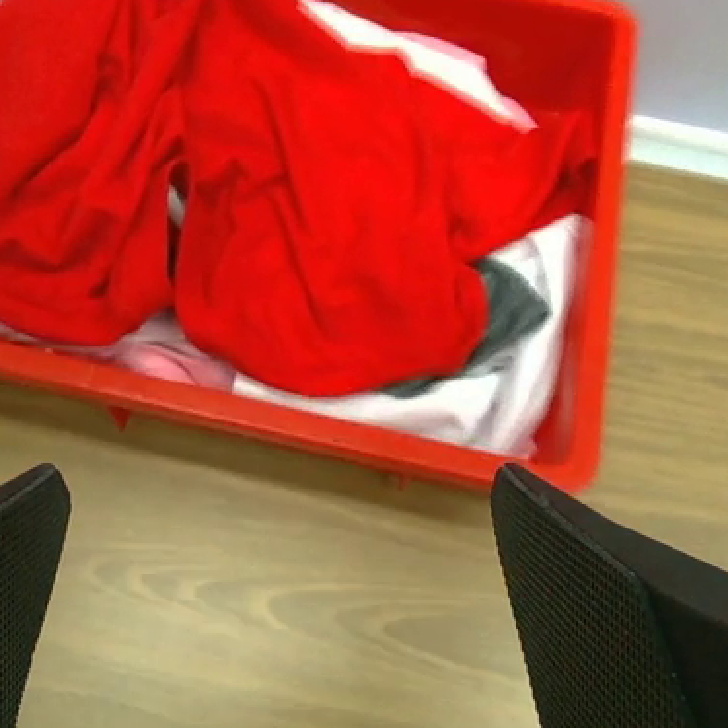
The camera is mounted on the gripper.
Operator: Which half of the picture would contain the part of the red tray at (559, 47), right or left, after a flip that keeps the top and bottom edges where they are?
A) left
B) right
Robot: A
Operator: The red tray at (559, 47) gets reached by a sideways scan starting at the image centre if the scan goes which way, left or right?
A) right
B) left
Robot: A
